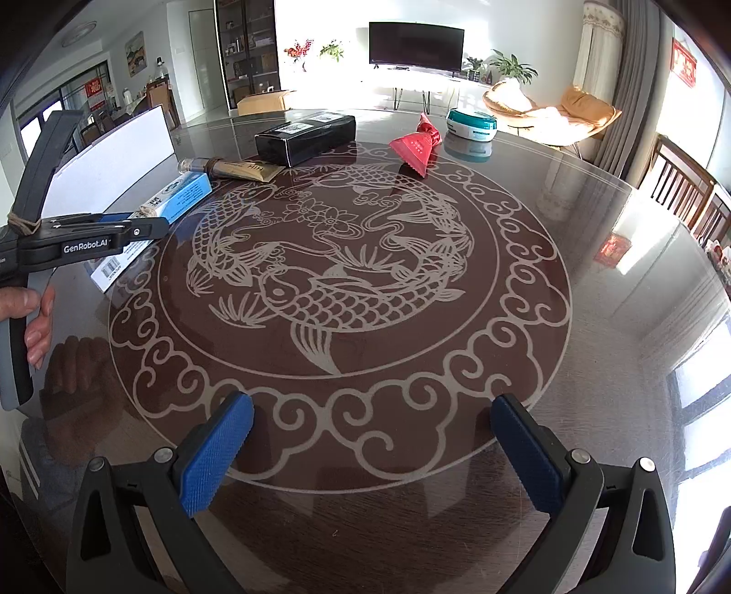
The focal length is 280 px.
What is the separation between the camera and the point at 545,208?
219 millimetres

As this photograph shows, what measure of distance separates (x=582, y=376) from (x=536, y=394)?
0.037 m

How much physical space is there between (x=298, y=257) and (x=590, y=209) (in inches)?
12.32

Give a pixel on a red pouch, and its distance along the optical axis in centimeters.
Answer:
(418, 146), 23.4 centimeters

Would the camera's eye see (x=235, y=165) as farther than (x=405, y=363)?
Yes

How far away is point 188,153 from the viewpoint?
13.15 inches

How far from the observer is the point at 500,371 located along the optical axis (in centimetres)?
12.6

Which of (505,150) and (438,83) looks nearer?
(505,150)

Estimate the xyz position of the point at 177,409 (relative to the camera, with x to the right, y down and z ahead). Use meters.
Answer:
(-0.097, 0.048, 0.111)

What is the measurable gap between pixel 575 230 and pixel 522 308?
0.137 meters

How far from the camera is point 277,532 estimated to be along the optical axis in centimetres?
8.3

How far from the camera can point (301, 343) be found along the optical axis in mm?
135

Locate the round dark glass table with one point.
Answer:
(617, 283)

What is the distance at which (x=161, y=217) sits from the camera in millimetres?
182

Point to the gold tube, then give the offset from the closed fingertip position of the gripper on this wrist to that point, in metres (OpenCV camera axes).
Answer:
(238, 169), offset (-0.136, -0.183, 0.108)

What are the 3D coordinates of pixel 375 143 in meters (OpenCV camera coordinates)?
(0.005, -0.202, 0.291)

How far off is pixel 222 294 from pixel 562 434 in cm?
20.1

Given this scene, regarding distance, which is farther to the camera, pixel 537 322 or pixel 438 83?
pixel 438 83

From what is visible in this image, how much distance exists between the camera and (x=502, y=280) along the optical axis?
0.528 feet

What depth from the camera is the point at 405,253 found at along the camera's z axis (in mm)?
173
